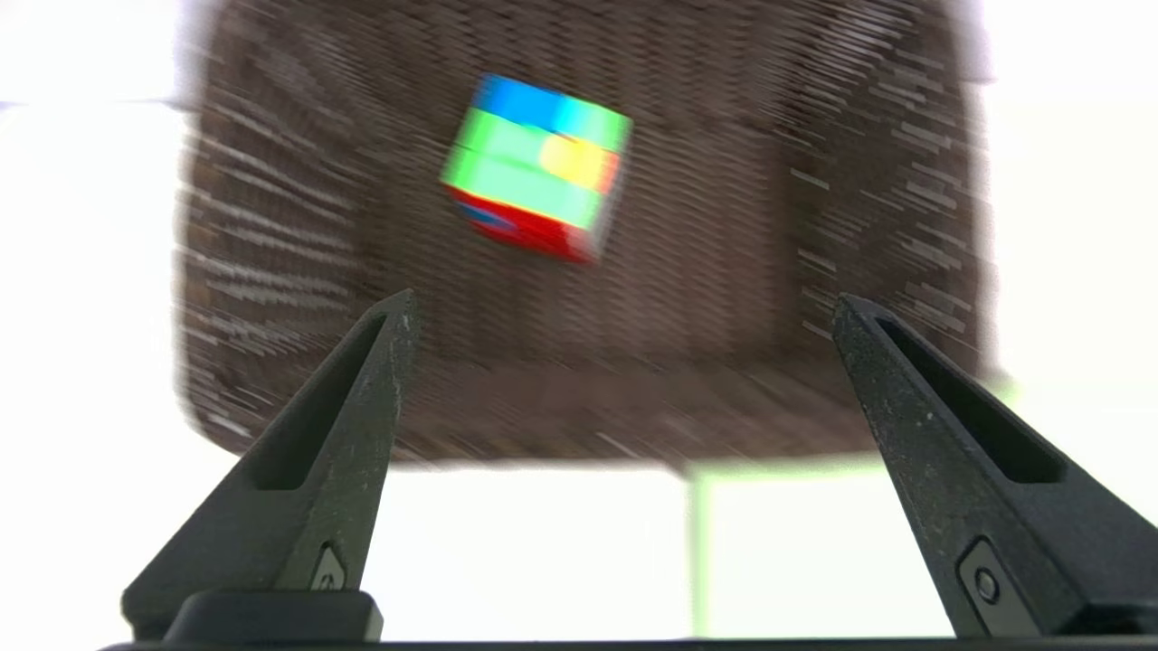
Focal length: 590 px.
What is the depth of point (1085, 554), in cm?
6.4
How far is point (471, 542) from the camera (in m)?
0.296
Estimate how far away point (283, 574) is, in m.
0.063
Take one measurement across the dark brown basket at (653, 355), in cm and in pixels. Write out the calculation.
Physical size ≈ 29.4 cm
Edge pixels: (185, 231), (974, 231)
Apparent size = 974 - 185 = 789 px
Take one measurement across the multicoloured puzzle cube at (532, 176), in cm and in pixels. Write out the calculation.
Physical size ≈ 7.6 cm
Edge pixels: (514, 243), (557, 92)
Apparent size = sqrt((557 - 514)^2 + (243 - 92)^2) = 157 px
